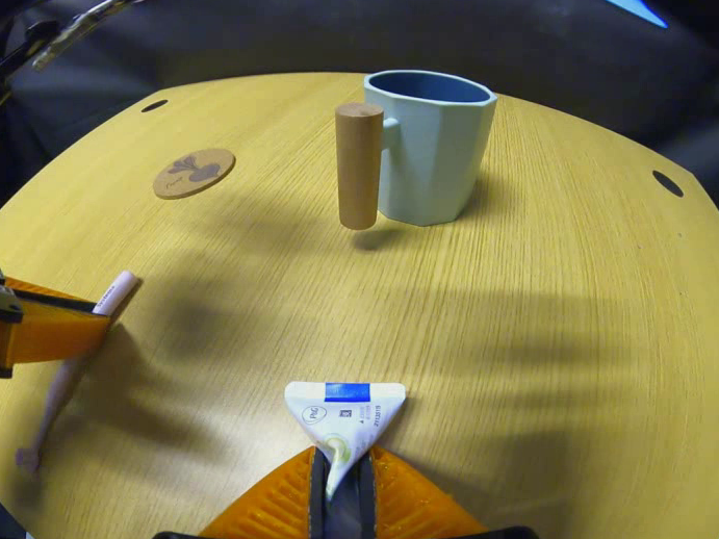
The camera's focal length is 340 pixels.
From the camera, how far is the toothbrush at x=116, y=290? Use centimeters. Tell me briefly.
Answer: I'd say 17.2 centimetres.
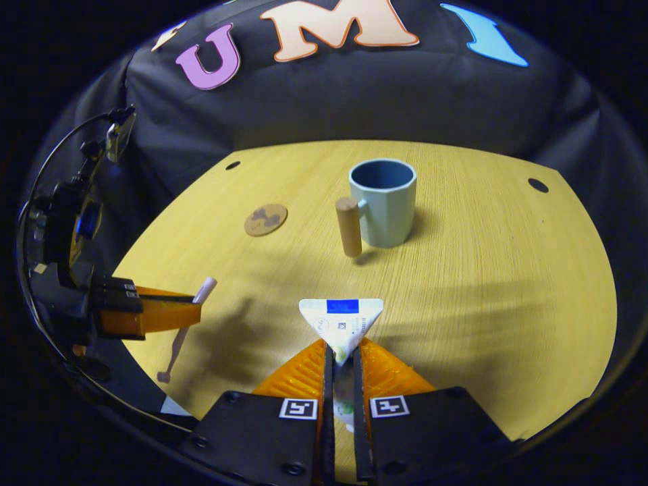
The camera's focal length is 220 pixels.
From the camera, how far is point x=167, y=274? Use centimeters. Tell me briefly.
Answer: I'd say 32.3 centimetres.
